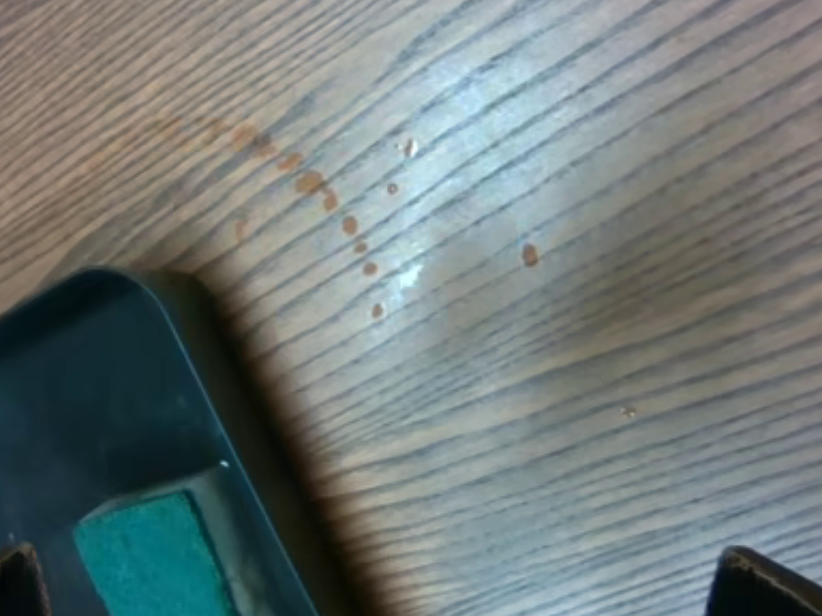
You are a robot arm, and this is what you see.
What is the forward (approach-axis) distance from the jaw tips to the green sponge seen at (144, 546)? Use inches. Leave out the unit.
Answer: 5.1
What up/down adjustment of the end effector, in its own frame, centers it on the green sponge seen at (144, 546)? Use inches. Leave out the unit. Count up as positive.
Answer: -4.4
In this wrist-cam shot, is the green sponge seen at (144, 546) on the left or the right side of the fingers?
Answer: left
